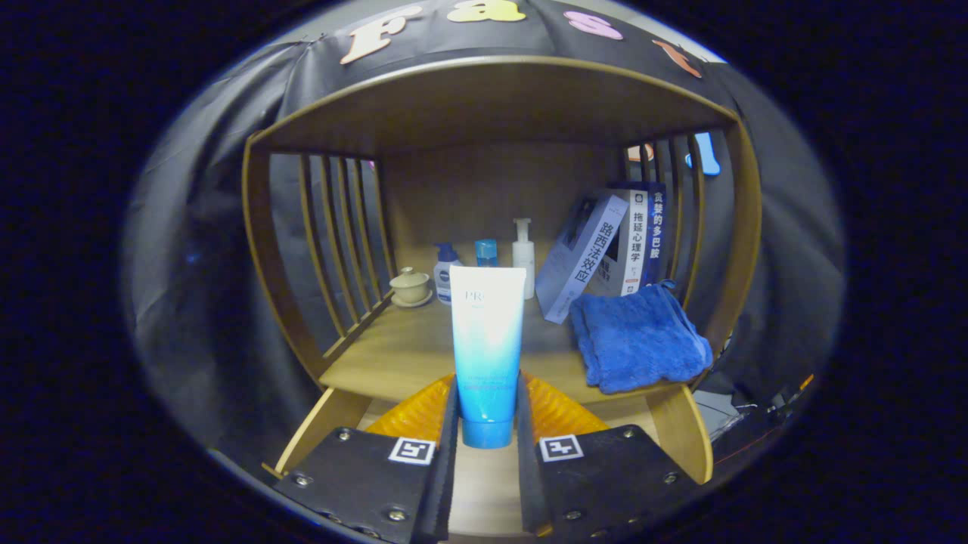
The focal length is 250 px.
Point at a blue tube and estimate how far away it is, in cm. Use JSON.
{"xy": [485, 288], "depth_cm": 12.2}
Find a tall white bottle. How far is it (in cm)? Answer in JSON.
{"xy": [522, 248], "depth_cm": 44.7}
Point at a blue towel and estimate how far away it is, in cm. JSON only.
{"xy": [643, 346], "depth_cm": 24.1}
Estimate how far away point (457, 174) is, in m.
0.452
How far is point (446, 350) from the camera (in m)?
0.344
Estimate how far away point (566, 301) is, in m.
0.384
